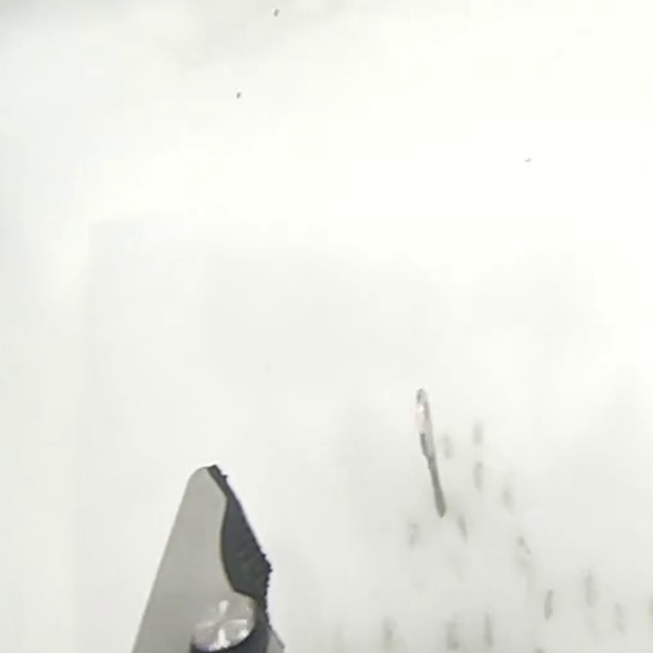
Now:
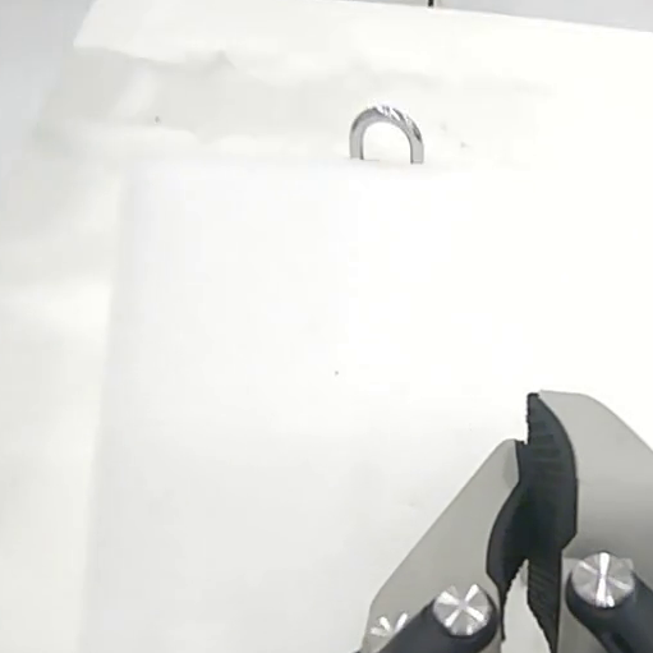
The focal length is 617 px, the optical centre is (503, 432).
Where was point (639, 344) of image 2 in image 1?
[641, 67]
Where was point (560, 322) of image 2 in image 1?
[535, 50]
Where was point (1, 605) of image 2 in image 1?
out of view
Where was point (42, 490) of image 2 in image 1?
out of view
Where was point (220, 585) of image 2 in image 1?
[138, 421]
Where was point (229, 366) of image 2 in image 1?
[129, 166]
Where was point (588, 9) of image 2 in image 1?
out of view
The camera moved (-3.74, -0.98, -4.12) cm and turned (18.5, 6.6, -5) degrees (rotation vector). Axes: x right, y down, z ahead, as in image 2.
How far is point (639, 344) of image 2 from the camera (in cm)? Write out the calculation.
In image 1: (641, 67)
Lens distortion: small
With the camera's turn undone = (641, 67) rotated by (-18.5, -6.6, 5) degrees = (575, 312)
Shift in x = 575 - 639 = -64 px
Pixels from centre = 575 - 503 = 72 px
Depth = (focal length × move right - pixels from centre × move ahead) / shift = (617 × (-3.74) - 72 × (-4.12)) / (-64) = (-2307.58 - (-296.64)) / (-64) = -2010.94 / (-64) = 31.4 cm
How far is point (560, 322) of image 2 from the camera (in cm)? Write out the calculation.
In image 1: (535, 50)
Lens distortion: small
With the camera's turn undone = (535, 50) rotated by (-18.5, -6.6, 5) degrees = (485, 288)
Shift in x = 485 - 560 = -75 px
Pixels from centre = 485 - 503 = -18 px
Depth = (focal length × move right - pixels from centre × move ahead) / shift = (617 × (-3.74) - (-18) × (-4.12)) / (-75) = (-2307.58 - 74.16) / (-75) = -2381.74 / (-75) = 31.8 cm
